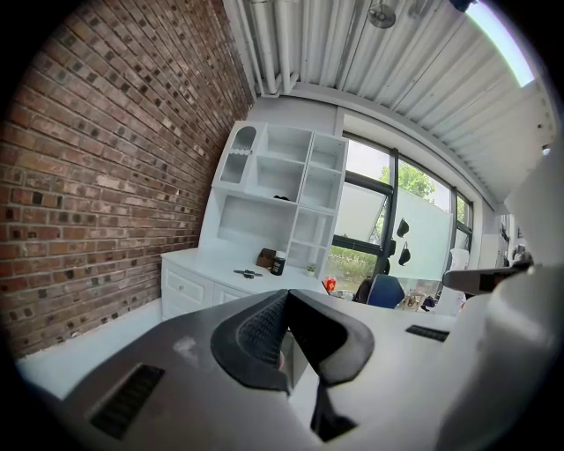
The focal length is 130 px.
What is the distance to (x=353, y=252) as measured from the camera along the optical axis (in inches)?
62.11

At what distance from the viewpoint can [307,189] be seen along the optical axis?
1.155 m

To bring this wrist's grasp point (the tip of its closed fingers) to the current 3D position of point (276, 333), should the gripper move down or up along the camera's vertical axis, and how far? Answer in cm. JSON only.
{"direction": "down", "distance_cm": 2.8}

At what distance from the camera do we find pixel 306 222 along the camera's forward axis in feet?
3.990

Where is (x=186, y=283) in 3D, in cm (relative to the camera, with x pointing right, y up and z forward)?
(-52.2, -31.0, 58.2)

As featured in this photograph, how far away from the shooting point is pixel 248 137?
96.6 cm

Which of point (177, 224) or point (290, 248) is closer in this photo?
point (177, 224)

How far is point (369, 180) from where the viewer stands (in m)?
1.503

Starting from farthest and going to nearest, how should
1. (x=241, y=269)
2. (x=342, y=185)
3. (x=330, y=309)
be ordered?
(x=342, y=185), (x=241, y=269), (x=330, y=309)

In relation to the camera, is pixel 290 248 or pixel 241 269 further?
pixel 290 248

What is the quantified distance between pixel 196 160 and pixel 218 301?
3.167 ft

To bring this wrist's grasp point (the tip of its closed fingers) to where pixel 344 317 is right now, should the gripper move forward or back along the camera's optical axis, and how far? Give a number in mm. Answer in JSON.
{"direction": "back", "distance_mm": 48}

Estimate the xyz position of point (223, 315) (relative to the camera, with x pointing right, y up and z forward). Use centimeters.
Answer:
(-3.5, -5.2, 6.4)

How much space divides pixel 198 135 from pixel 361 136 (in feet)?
6.602

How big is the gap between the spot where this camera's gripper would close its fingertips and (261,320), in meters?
0.046

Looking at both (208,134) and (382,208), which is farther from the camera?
(382,208)

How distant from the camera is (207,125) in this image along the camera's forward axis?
79.9cm

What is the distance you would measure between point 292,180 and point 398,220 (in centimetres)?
160.8

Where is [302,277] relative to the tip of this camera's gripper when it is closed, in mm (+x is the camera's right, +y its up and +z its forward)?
(119, -313, 788)

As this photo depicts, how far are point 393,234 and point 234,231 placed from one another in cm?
198.8

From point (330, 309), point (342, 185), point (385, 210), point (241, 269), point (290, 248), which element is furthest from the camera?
point (385, 210)

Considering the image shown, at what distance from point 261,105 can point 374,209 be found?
1995 mm

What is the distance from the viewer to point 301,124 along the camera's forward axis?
1.275 m

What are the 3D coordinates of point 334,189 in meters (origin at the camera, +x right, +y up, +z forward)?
(0.409, 0.291, 1.038)

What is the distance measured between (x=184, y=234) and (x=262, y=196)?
692 millimetres

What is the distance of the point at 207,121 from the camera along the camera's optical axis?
0.784 m

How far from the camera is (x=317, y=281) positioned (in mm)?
868
